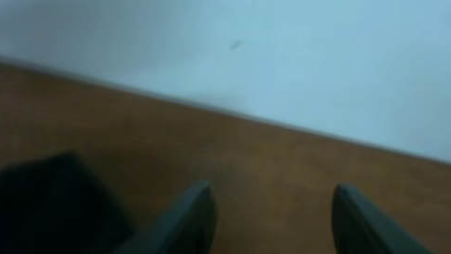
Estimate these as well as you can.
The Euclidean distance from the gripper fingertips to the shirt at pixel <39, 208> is 11.1 centimeters.
